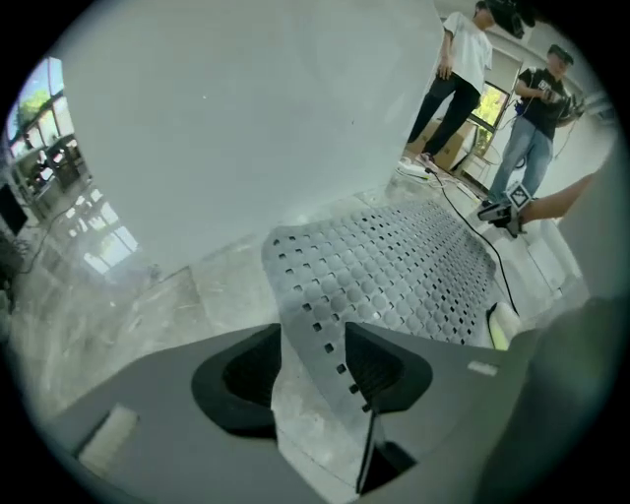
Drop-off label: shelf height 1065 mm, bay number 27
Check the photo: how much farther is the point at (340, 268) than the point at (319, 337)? My estimate is 6.4 centimetres.
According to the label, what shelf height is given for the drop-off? 1065 mm
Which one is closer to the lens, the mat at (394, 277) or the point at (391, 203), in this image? Pretty sure it's the mat at (394, 277).
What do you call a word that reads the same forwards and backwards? A palindrome
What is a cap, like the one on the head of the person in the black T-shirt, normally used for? It is worn on the head to shade the eyes and face from the sun.
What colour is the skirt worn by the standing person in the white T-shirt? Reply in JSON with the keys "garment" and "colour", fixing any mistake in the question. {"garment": "trousers, not a skirt", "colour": "black"}
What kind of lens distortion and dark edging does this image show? Fisheye distortion with dark, vignetted corners
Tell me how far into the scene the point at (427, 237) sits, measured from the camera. Its depth is about 33.4 centimetres.
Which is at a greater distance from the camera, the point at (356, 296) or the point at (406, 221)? The point at (406, 221) is farther.
